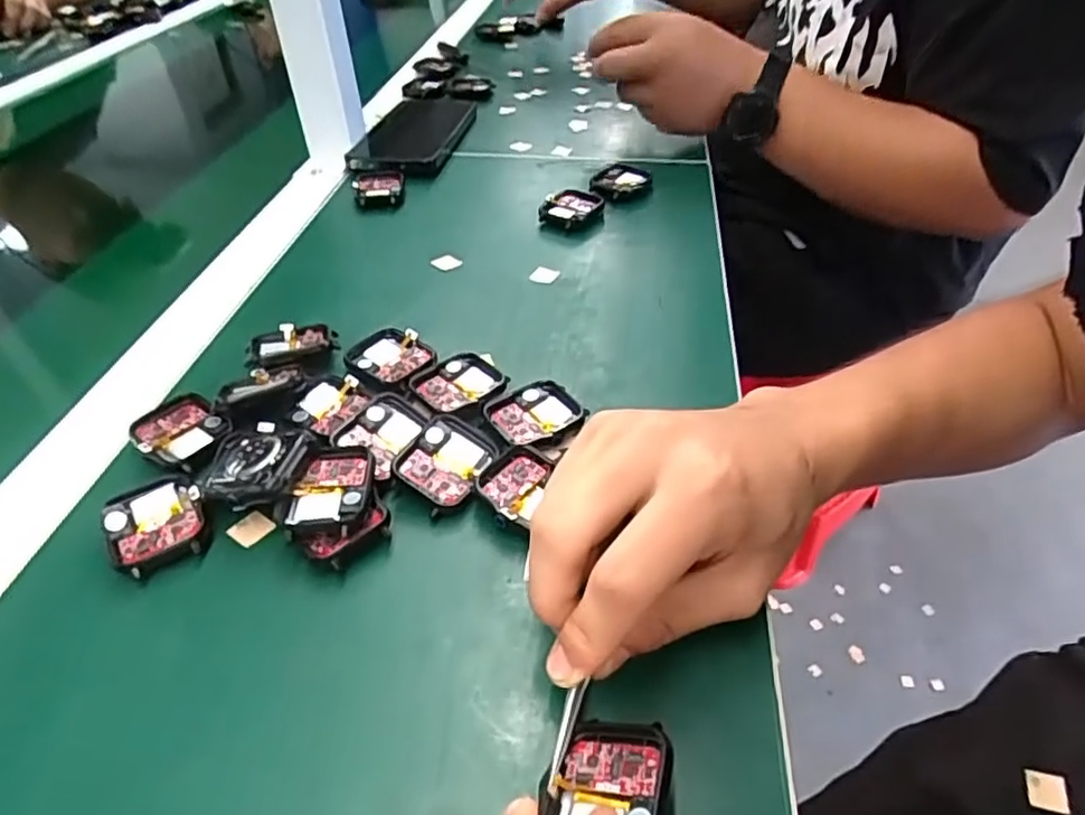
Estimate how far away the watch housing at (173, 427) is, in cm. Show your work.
Endpoints: (148, 460), (211, 402)
Actual size ≈ 4.1 cm
Size in pixels = sqrt((211 - 148)^2 + (460 - 402)^2) = 86 px
Focal length ≈ 680 px
Depth = focal length * actual size / size in pixels = 680 * 4.1 / 86 = 32.4 cm
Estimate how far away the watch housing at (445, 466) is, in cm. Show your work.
Endpoints: (494, 444), (431, 515)
Actual size ≈ 4.3 cm
Size in pixels = sqrt((494 - 431)^2 + (515 - 444)^2) = 95 px
Depth = focal length * actual size / size in pixels = 680 * 4.3 / 95 = 30.8 cm
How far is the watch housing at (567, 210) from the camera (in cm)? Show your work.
Endpoints: (538, 210), (604, 210)
Actual size ≈ 4.9 cm
Size in pixels = 604 - 538 = 66 px
Depth = focal length * actual size / size in pixels = 680 * 4.9 / 66 = 50.5 cm
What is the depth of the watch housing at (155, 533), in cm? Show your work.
Endpoints: (106, 547), (204, 507)
Actual size ≈ 4.4 cm
Size in pixels = sqrt((204 - 106)^2 + (547 - 507)^2) = 106 px
Depth = focal length * actual size / size in pixels = 680 * 4.4 / 106 = 28.2 cm
